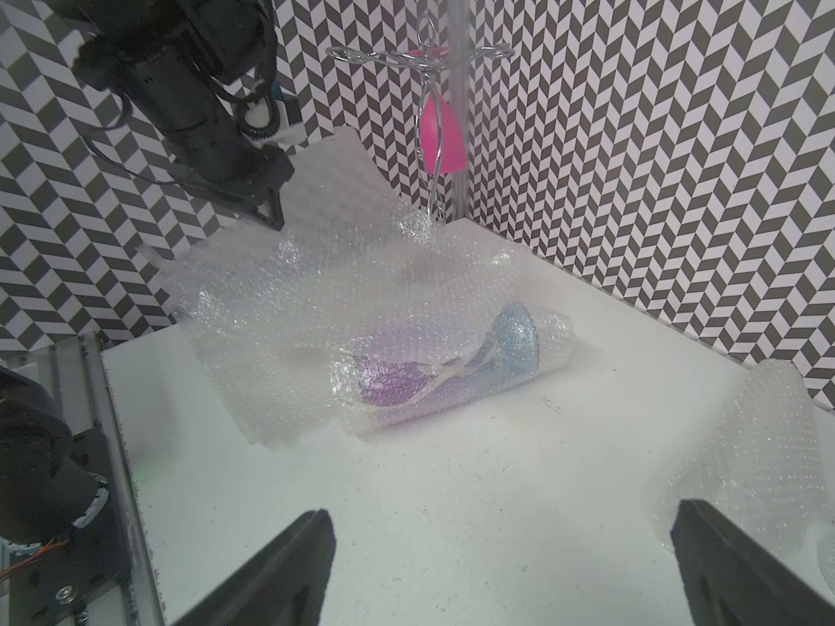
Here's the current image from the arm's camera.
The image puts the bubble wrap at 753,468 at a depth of 33.4 cm.
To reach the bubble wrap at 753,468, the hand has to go right.
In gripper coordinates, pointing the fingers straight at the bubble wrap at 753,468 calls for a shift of 26.9 cm right and 17.9 cm down.
